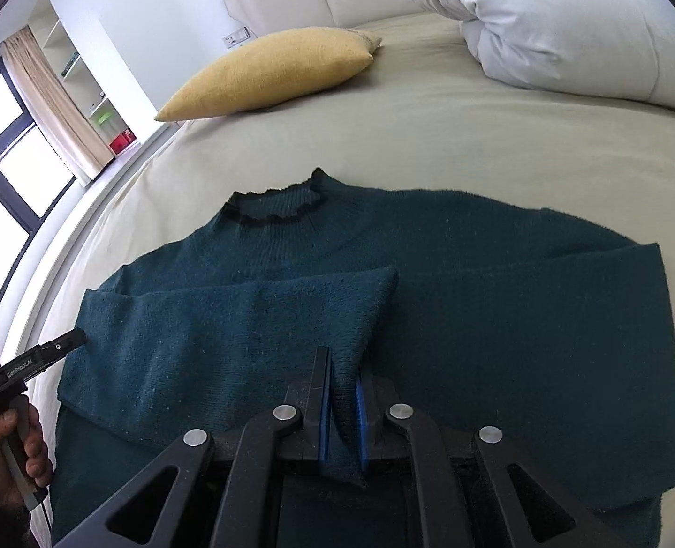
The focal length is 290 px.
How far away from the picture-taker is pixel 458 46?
419 mm

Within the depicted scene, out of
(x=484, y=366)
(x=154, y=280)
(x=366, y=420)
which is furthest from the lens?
(x=154, y=280)

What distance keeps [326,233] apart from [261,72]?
0.38 m

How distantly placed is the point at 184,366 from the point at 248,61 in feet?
1.61

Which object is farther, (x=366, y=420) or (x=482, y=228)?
(x=482, y=228)

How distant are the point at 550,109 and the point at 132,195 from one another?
2.121ft

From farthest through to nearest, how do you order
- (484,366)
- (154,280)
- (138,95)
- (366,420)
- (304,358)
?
(138,95) → (154,280) → (304,358) → (484,366) → (366,420)

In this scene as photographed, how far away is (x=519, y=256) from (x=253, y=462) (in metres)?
0.15

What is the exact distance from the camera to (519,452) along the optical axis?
2.13 inches

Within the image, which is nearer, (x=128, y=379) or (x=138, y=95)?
(x=128, y=379)

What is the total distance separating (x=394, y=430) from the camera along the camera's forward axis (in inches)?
2.87

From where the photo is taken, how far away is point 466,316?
122 millimetres

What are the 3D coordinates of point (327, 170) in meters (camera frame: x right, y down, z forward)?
(-0.009, -0.090, 0.240)

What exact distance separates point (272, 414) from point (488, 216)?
15.4 centimetres

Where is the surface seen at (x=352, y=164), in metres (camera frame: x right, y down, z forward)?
(0.013, -0.092, 0.231)

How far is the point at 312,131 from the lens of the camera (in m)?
0.30

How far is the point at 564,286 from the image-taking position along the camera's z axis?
4.44 inches

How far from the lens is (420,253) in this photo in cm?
15.7

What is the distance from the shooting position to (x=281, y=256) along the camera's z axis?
0.20 metres

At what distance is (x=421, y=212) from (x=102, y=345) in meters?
0.28

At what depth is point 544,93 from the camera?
0.754ft

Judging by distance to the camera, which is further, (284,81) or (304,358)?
(284,81)

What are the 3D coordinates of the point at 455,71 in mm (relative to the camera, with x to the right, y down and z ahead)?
(168, -294, 319)
